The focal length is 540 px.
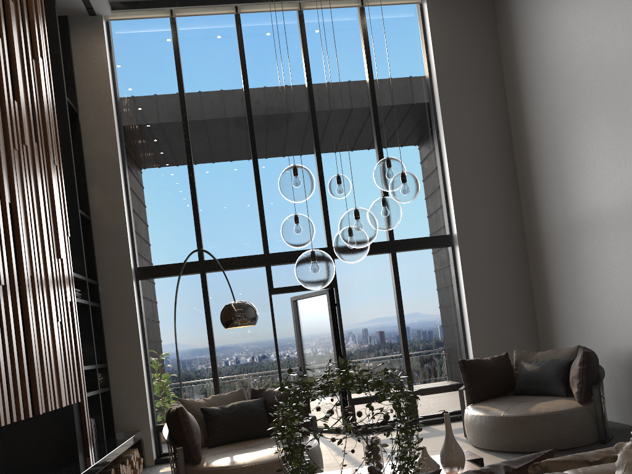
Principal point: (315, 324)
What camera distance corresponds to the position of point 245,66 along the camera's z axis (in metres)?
7.23

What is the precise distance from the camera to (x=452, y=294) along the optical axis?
24.7 feet

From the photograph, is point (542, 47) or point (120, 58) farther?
point (120, 58)

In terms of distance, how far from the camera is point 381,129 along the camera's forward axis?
7.50m

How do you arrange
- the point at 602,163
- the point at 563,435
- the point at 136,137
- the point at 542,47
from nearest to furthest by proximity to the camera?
the point at 563,435, the point at 602,163, the point at 542,47, the point at 136,137

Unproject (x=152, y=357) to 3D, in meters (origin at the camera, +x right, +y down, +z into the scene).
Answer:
(-2.13, 0.43, 7.06)

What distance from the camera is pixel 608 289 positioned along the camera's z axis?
5.81 m

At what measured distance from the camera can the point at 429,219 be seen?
753 cm

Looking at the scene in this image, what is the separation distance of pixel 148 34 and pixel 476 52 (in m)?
4.44

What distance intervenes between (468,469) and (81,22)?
23.2 feet

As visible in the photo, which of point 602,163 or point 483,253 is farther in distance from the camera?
point 483,253

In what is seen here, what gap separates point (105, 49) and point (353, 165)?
3.50m

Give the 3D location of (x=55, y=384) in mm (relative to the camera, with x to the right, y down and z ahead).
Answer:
(-2165, 492, 4485)

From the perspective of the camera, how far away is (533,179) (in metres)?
7.01

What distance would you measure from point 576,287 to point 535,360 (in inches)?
41.2

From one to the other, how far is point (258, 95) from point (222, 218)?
1760 mm

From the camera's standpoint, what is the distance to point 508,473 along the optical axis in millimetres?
1878

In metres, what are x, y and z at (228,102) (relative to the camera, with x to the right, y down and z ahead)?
(-1.18, -3.01, 7.29)

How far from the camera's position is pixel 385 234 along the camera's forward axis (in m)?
7.45

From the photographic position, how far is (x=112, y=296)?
6.77 metres

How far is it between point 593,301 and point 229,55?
5.61 meters

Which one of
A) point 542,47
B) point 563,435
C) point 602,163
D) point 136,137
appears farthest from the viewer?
point 136,137

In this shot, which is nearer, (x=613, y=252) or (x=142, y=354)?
(x=613, y=252)
